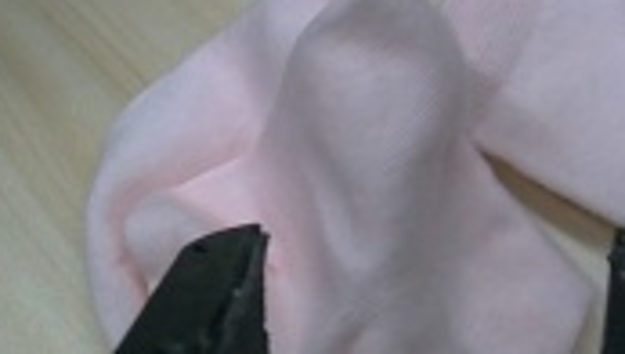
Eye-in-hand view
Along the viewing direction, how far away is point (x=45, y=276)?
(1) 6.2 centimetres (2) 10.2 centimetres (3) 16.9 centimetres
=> (3)
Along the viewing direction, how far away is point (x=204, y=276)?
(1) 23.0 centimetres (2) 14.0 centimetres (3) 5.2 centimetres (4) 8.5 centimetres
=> (4)
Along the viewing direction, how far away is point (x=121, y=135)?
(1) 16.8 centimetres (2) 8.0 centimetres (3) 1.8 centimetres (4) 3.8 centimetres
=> (1)
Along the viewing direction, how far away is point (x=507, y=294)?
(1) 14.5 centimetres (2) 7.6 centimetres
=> (1)
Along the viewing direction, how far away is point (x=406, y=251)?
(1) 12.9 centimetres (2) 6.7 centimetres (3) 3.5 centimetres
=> (1)
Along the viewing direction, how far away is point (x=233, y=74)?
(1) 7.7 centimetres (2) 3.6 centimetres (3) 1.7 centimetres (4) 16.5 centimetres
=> (4)
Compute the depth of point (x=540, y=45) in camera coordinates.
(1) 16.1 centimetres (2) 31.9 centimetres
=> (1)
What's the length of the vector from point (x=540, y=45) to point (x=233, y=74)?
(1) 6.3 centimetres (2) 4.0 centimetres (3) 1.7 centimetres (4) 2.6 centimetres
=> (1)
